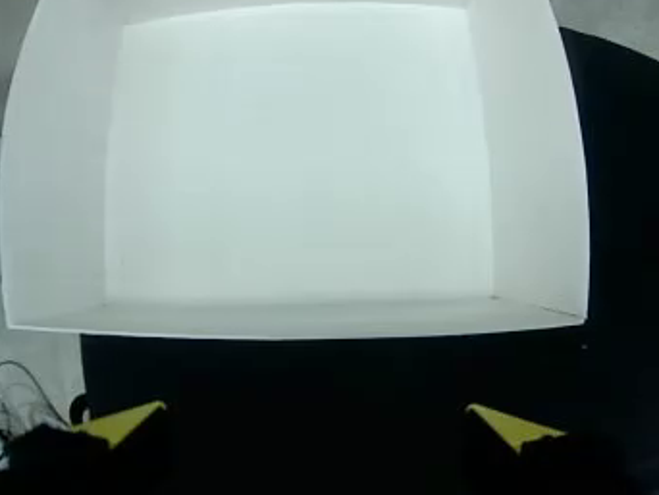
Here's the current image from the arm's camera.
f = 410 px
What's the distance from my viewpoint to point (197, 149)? Roughly 0.349m.
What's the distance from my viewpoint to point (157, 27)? Roughly 0.352m.
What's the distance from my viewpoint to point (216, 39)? Roughly 0.353m.
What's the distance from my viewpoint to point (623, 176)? Roughly 0.368m.
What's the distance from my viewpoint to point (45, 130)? Roughly 0.247m.
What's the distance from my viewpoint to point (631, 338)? Roughly 0.361m.
